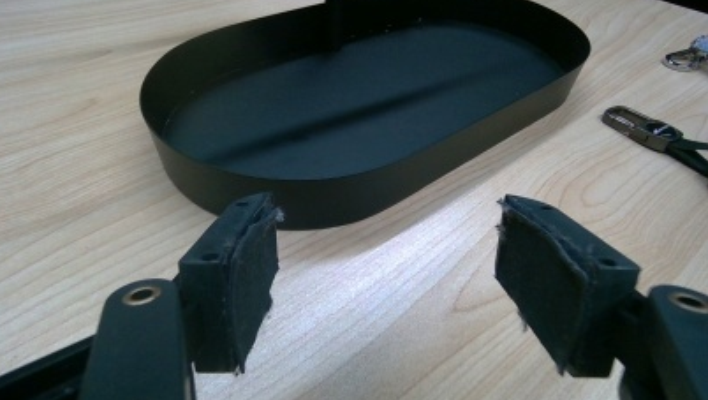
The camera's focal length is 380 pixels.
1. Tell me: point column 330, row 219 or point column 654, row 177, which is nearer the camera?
point column 330, row 219
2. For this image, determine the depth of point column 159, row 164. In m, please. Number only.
0.192
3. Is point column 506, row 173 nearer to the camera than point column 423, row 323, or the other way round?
point column 423, row 323
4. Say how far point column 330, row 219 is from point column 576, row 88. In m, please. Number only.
0.217
